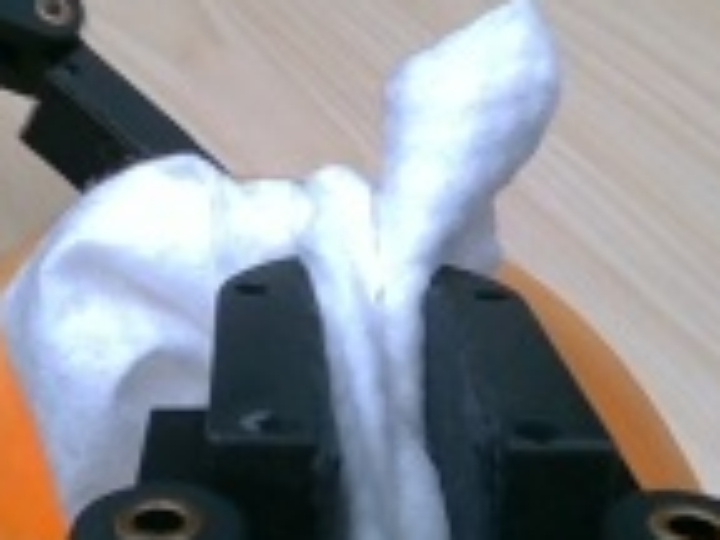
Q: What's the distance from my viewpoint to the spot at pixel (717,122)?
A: Somewhere near 349 mm.
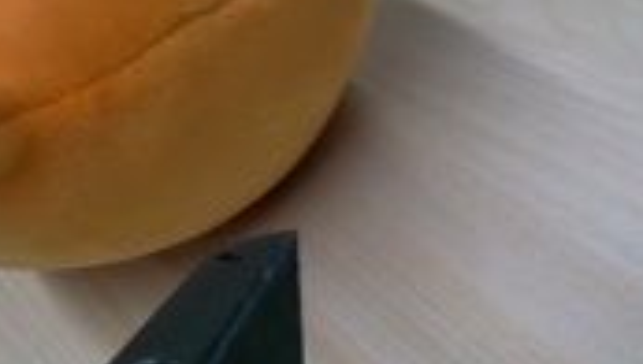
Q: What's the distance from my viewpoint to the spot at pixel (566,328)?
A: Somewhere near 154 mm.
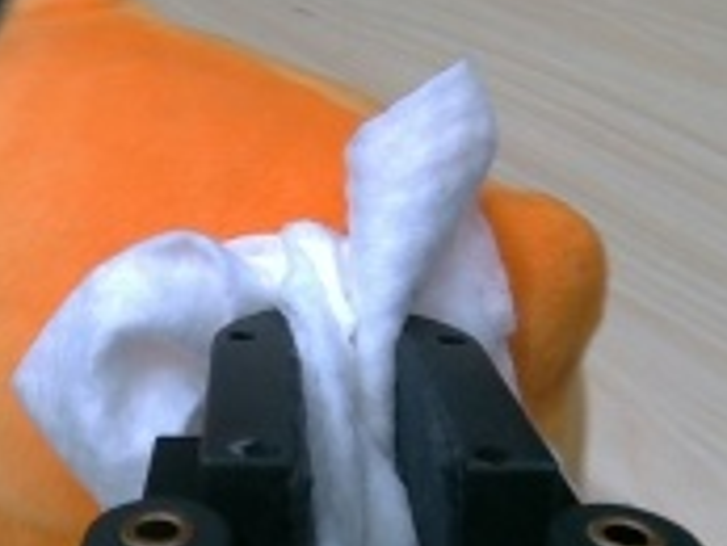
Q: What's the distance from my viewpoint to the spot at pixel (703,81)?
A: Somewhere near 357 mm.
